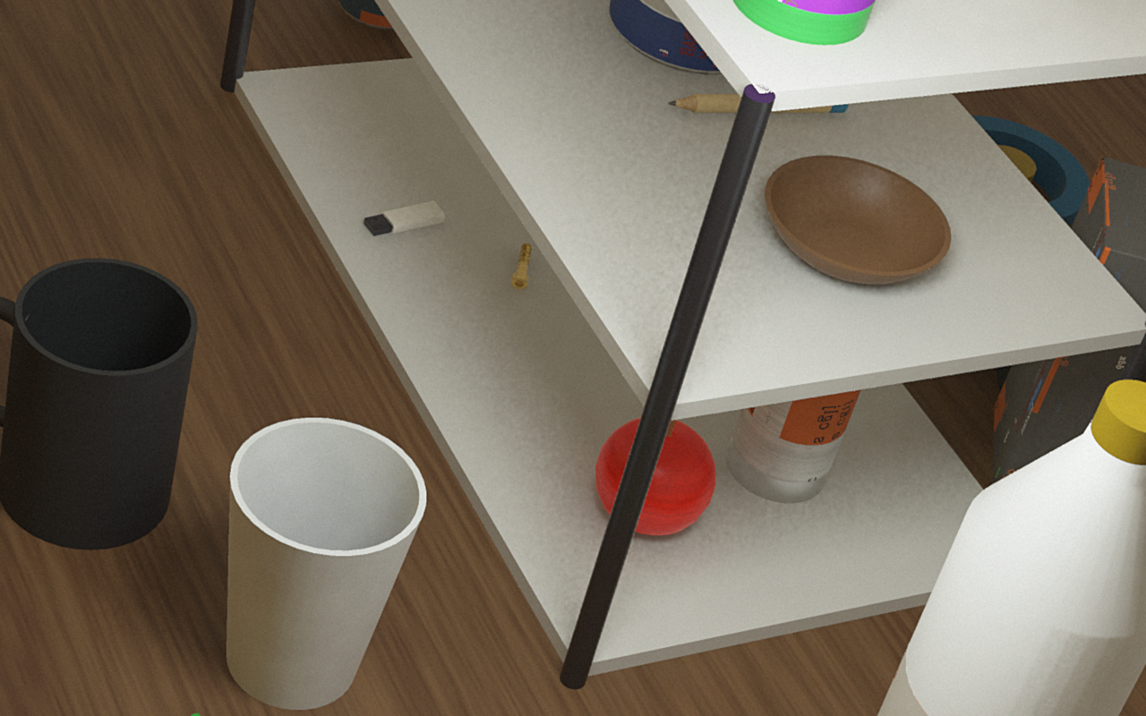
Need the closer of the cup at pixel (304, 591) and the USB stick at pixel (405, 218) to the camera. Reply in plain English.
The cup is nearer.
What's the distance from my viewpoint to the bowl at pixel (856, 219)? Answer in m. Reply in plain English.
1.23 m, roughly.
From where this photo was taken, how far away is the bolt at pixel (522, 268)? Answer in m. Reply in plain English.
Around 1.41 m.
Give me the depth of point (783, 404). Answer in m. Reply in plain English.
I'd estimate 1.29 m.
